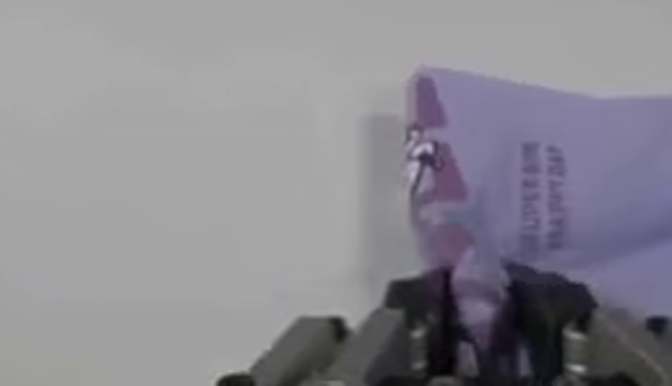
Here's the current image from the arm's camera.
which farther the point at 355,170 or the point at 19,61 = point at 19,61
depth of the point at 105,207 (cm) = 27.1
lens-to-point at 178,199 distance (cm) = 27.4
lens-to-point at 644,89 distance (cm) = 32.2
